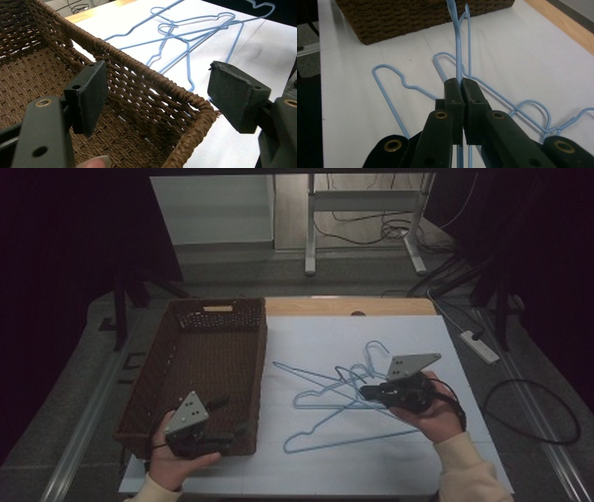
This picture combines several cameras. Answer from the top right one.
Operator: what is distance of the spot at pixel (x=404, y=119) to the camera
Robot: roughly 22.8 centimetres
Operator: Depth reading at the spot at pixel (x=580, y=47)?
Robot: roughly 32.0 centimetres
Operator: Could you estimate how far the spot at pixel (x=401, y=117) is from the camera?
Robot: roughly 23.0 centimetres
